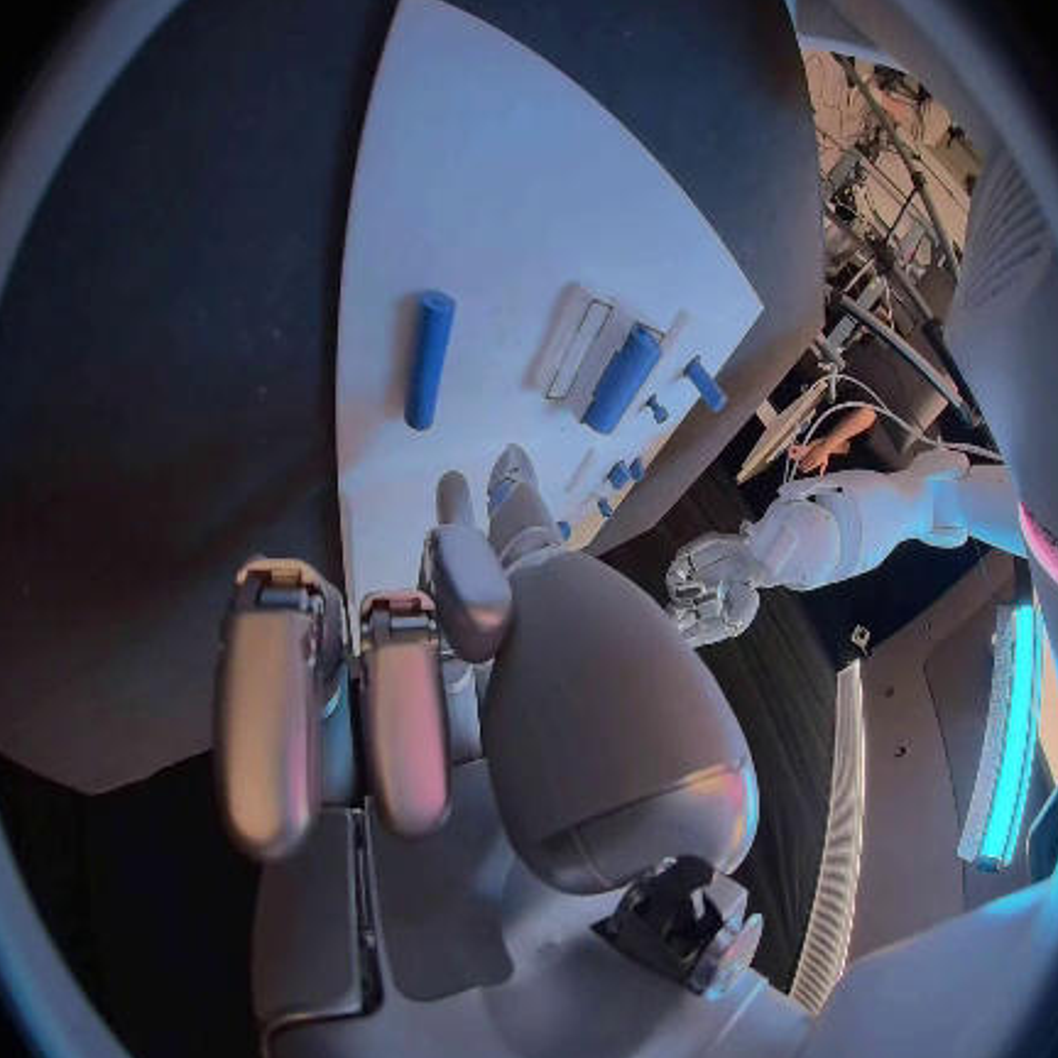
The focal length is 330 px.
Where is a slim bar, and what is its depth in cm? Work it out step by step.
Pixel: (427, 358)
Endpoints: (421, 430), (437, 291)
Span in the image = √((437 − 421)² + (430 − 291)²) = 140 px
Physical span ≈ 5.0 cm
Distance = focal length × physical span / span in the image = 330 × 5.0 / 140 = 11.8 cm
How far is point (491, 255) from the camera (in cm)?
11.4
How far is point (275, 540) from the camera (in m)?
0.154
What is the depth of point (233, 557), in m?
0.141
